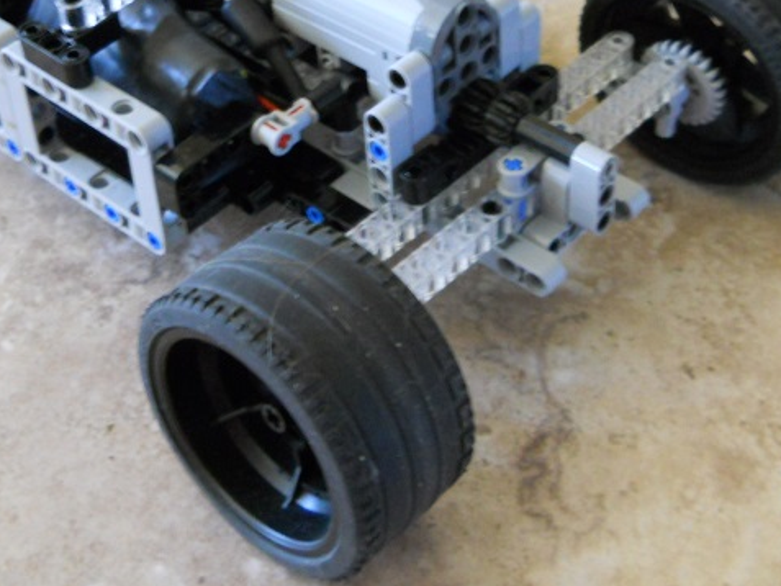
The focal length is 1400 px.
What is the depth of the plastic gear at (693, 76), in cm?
37.4
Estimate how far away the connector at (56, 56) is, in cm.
33.6
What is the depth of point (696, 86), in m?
0.37
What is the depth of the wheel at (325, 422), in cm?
29.8
